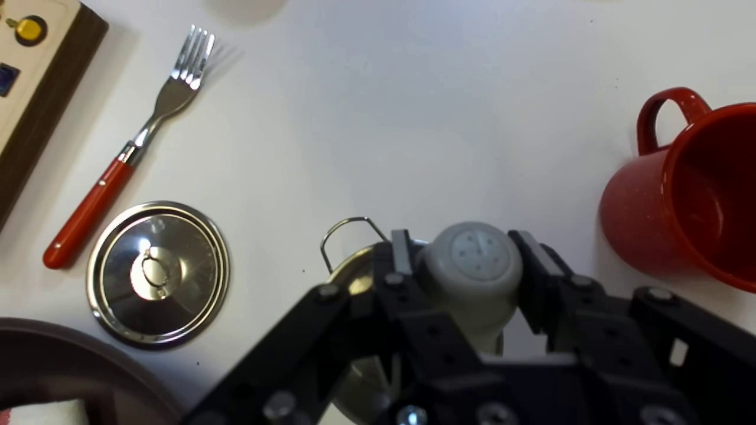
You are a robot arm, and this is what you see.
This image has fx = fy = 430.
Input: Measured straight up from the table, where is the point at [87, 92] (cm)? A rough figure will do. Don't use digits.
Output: zero centimetres
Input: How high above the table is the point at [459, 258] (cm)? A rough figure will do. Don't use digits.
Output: fifteen centimetres
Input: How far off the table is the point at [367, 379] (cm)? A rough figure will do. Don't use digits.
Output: seven centimetres
